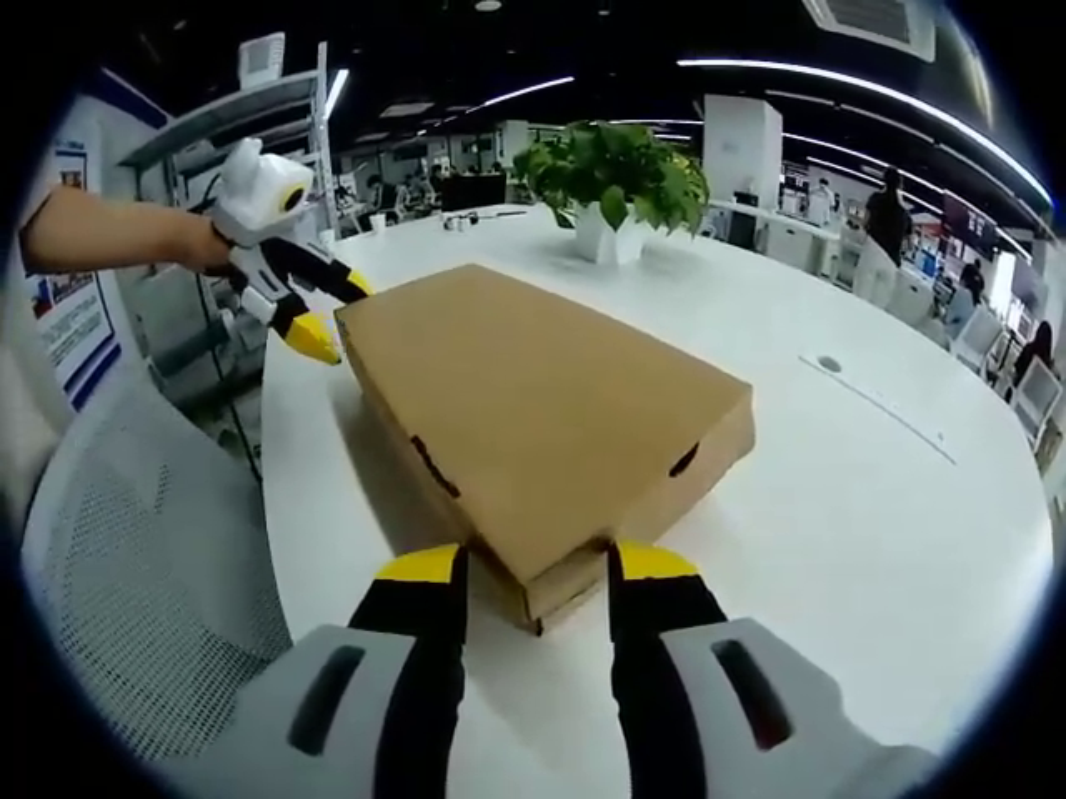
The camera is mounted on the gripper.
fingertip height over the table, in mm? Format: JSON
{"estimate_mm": 70}
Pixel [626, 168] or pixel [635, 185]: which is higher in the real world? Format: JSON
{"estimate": "pixel [626, 168]"}
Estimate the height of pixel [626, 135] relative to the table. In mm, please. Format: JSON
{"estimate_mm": 256}
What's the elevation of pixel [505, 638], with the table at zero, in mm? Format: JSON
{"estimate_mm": 0}
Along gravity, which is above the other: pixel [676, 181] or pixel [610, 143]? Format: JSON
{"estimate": "pixel [610, 143]"}
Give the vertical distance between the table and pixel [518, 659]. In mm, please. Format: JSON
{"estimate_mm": 0}
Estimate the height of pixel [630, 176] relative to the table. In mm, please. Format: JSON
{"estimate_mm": 181}
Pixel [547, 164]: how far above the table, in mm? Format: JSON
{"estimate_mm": 199}
